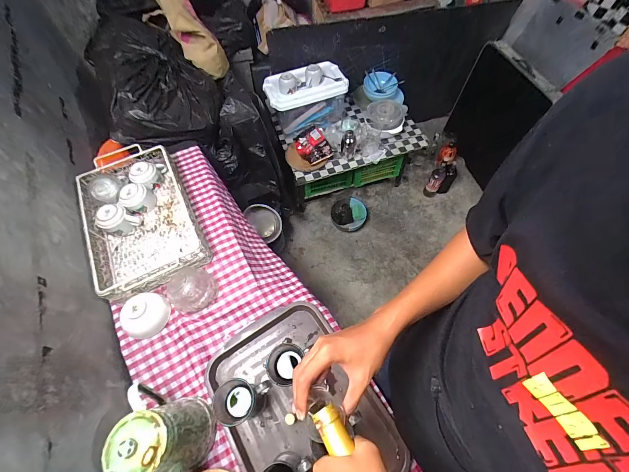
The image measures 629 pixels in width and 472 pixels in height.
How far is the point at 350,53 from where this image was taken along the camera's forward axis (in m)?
1.491

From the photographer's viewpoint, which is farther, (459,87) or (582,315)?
(459,87)

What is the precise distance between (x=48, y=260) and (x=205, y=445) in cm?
51.5

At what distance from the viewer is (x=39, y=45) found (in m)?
1.066

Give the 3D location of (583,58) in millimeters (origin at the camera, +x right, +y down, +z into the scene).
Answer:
(1198, -789, 1253)

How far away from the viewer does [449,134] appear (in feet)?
6.433

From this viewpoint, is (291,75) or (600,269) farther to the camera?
(291,75)

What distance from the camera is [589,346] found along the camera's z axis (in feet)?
0.621

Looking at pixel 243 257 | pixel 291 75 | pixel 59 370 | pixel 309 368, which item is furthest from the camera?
pixel 291 75

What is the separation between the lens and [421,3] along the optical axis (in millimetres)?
1505

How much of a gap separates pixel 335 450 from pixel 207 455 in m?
0.447

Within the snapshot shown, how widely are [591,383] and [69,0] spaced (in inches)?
80.94

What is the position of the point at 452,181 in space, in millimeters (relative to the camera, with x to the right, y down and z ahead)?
(872, -346, 1774)

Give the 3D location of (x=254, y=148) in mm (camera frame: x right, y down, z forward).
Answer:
(-242, -352, 1132)

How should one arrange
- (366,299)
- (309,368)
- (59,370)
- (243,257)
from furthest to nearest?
(366,299)
(243,257)
(59,370)
(309,368)

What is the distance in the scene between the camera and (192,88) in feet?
3.307

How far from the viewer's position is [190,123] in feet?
3.185

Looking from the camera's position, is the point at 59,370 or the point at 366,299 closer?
the point at 59,370

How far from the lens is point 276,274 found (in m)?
0.804

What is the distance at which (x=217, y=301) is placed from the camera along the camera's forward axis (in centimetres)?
72.2

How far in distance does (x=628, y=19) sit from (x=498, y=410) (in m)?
1.659

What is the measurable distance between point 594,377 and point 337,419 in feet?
0.763

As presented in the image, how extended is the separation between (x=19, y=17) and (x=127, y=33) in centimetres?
45.6
